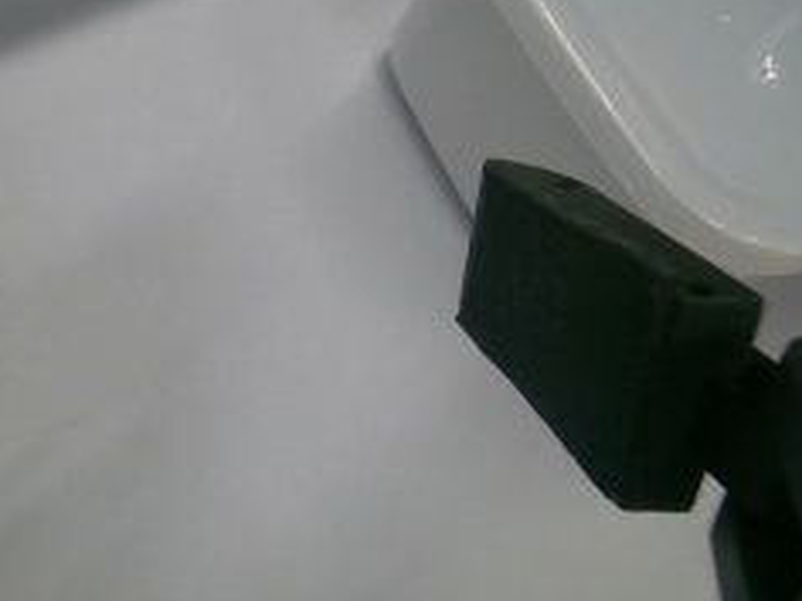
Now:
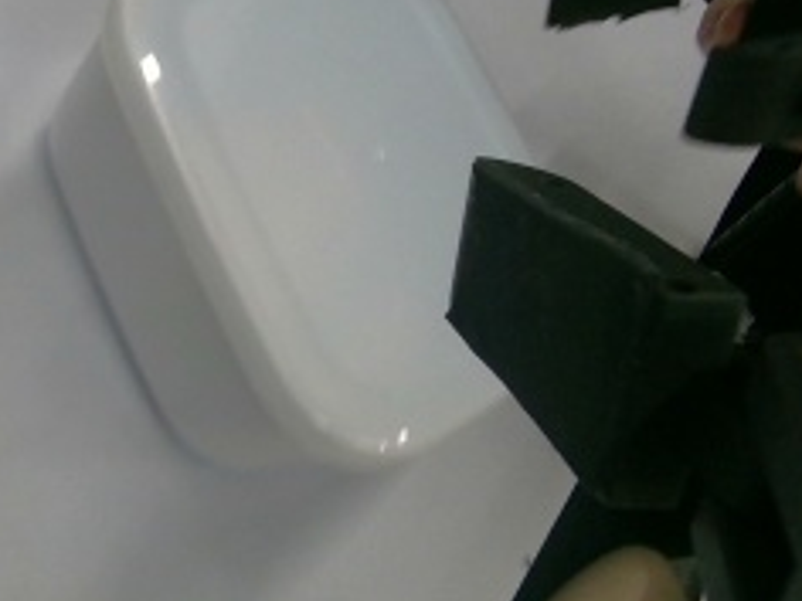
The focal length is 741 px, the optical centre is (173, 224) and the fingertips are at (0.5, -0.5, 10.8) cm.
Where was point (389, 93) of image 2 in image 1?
out of view
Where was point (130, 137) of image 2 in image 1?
[490, 10]
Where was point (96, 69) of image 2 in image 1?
out of view
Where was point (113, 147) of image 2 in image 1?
[468, 30]
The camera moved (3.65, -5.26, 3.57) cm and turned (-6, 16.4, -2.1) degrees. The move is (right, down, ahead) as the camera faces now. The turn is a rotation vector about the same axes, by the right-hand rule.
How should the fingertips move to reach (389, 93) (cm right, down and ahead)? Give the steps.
Match in image 1: out of view, so can't triangulate
Depth by eye ≈ 18.6 cm
Right of the camera = (x - centre x) × depth / focal length = (389 - 173) × 18.6 / 741 = 5.4 cm
Down from the camera = (y - centre y) × depth / focal length = (93 - 224) × 18.6 / 741 = -3.3 cm
From the fingertips = (right, down, depth) - fingertips = (5.4, -3.3, 18.6) - (0.5, -0.5, 10.8) = (4.9, -2.8, 7.8) cm
Would closing now pinch that exact spot? no
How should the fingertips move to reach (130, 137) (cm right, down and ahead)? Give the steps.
Match in image 1: (490, 10)
Lens distortion: small
With the camera's turn undone = (490, 10) rotated by (6, -16.4, 2.1) degrees = (276, -49)
Shift in y = -49 - 137 = -186 px
Pixels from centre = -49 - 224 = -273 px
Depth = (focal length × move down - pixels from centre × move ahead) / shift = (741 × (-5.26) - (-273) × 3.57) / (-186) = (-3897.66 - (-974.61)) / (-186) = -2923.05 / (-186) = 15.7 cm
Right of the camera = (x - centre x) × depth / focal length = (130 - 173) × 15.7 / 741 = -0.9 cm
Down from the camera = (y - centre y) × depth / focal length = (137 - 224) × 15.7 / 741 = -1.8 cm
From the fingertips = (right, down, depth) - fingertips = (-0.9, -1.8, 15.7) - (0.5, -0.5, 10.8) = (-1.4, -1.3, 4.9) cm
Would closing now pinch that exact spot? no
